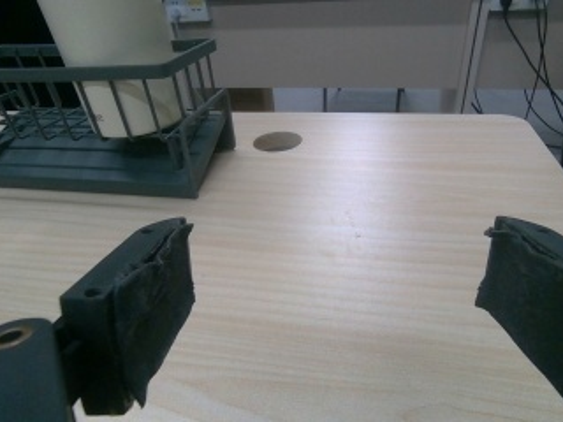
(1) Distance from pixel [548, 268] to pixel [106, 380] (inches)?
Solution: about 3.4 in
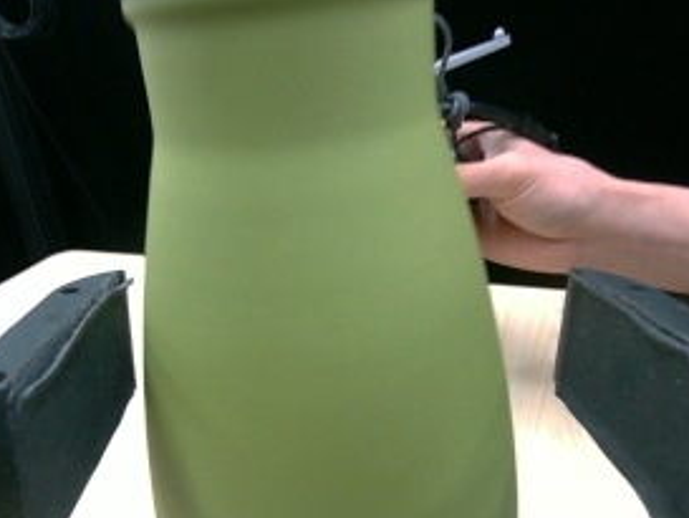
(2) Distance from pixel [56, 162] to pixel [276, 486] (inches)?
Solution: about 62.8 in
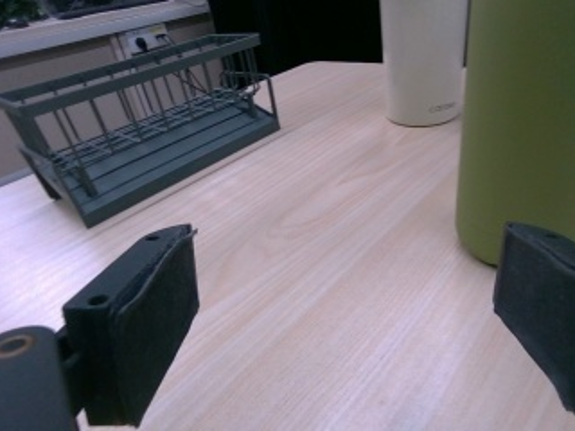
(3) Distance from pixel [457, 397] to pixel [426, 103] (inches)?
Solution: about 11.8 in
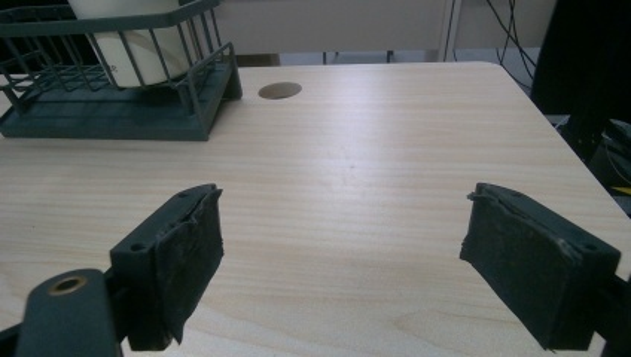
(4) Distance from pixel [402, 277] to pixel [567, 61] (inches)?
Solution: about 53.7 in
